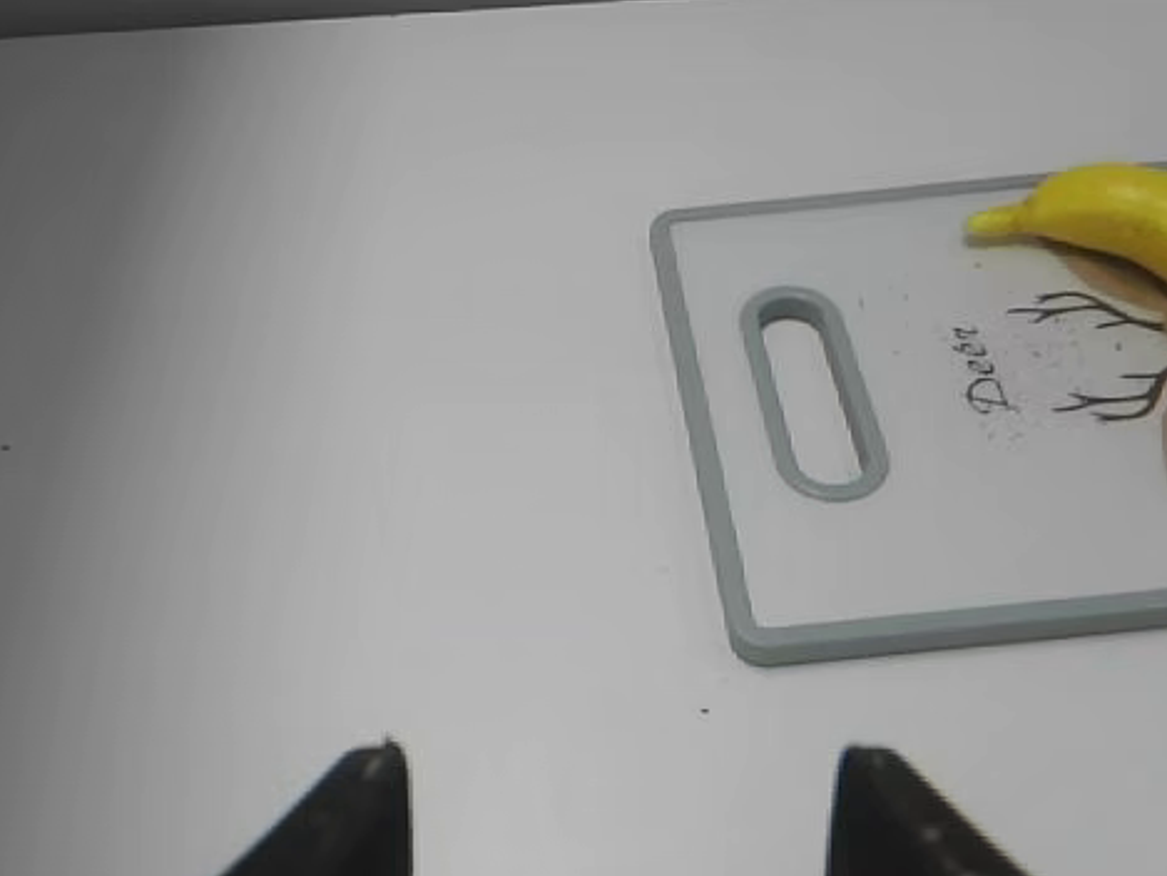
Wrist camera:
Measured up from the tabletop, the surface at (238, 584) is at 0.0 cm.
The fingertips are 21.6 cm off the tabletop.
